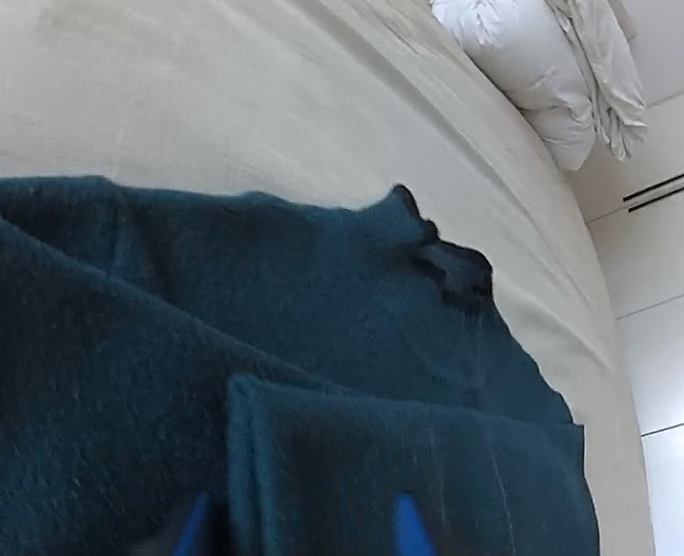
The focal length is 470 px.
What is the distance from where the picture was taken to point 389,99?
38.5 cm

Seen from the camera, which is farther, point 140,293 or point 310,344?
point 310,344

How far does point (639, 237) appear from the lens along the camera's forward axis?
166.1cm

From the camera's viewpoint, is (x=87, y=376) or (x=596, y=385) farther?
(x=596, y=385)

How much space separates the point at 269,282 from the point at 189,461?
0.07 metres

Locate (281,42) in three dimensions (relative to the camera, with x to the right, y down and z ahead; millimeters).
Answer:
(-36, -157, 282)

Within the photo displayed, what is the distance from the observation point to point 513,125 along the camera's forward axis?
884mm

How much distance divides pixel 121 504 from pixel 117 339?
3.9 centimetres

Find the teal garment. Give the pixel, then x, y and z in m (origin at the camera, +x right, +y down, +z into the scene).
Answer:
(164, 369), at (-0.044, 0.022, 0.109)

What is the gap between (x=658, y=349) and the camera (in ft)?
4.72

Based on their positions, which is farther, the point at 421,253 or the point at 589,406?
the point at 589,406

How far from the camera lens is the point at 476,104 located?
699mm

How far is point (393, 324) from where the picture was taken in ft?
0.66

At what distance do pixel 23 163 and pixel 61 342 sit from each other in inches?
2.69

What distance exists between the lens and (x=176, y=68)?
192 mm

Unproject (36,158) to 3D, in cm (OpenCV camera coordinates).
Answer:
(-9.4, -4.3, 12.3)

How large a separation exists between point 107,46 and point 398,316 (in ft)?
0.57

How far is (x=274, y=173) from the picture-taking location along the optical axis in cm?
21.1
